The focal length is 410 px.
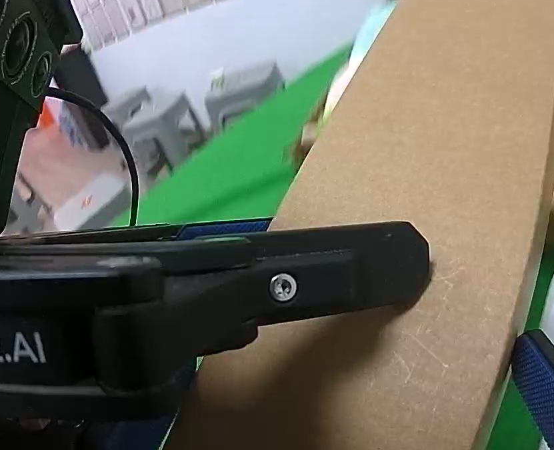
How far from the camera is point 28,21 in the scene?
0.082 metres

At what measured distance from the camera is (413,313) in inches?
3.74

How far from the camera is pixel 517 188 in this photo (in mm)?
98

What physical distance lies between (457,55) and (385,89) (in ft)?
0.100

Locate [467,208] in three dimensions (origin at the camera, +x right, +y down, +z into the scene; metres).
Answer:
(0.050, -0.004, 0.102)

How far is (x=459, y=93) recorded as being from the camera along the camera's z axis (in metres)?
0.121

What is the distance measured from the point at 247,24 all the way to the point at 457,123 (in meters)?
1.851

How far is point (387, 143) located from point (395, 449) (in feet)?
0.287

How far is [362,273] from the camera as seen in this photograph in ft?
0.280

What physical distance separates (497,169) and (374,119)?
0.145ft

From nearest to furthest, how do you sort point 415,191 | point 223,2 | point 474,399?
point 474,399
point 415,191
point 223,2

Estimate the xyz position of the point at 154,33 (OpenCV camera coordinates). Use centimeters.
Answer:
(-78.6, -113.6, 226.4)

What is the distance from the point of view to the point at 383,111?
5.13 inches

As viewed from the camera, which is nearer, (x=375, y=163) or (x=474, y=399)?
(x=474, y=399)

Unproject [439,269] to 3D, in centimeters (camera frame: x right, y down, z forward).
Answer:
(4.0, 1.1, 9.7)

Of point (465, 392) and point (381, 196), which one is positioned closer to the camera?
point (465, 392)

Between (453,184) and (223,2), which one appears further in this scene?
(223,2)

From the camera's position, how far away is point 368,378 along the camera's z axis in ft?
0.303

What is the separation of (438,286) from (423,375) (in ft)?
0.074

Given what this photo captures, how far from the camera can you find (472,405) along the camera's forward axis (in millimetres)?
79

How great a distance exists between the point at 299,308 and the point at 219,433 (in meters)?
0.050

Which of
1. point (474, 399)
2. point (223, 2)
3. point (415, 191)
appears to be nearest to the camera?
point (474, 399)

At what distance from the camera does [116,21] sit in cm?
248.1
